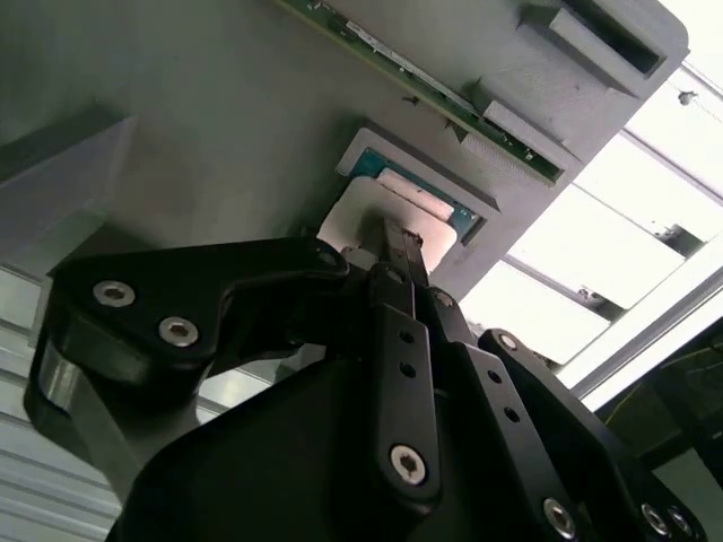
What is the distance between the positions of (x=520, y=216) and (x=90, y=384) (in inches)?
5.70

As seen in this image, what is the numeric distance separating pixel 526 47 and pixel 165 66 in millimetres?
115

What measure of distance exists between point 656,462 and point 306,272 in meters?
1.81

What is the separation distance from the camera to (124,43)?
5.57 inches

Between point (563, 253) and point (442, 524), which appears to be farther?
point (563, 253)

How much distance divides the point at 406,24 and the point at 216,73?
6.3 cm

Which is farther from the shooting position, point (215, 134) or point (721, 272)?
point (721, 272)

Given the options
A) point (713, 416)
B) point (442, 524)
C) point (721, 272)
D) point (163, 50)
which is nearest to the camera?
point (442, 524)

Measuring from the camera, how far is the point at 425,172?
149 mm

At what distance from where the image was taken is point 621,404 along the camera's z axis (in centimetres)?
135.5

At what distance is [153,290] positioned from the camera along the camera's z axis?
0.08 meters

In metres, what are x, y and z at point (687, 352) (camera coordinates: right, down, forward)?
(0.895, 0.233, 1.208)

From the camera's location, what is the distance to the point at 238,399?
0.24 m

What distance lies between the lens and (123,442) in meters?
0.06

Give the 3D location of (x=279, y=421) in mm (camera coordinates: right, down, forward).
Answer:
(-13, 24, 71)

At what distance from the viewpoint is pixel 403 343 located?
0.09 m

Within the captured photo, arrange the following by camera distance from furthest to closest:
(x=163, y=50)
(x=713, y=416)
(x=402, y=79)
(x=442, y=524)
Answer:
(x=713, y=416)
(x=163, y=50)
(x=402, y=79)
(x=442, y=524)

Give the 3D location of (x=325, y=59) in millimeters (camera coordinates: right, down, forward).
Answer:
(-11, -66, 141)

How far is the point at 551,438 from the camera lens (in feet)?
0.33

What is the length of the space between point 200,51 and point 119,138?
0.141ft

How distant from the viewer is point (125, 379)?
0.223 ft

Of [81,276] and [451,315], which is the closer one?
[81,276]

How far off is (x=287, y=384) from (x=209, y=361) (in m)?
0.01
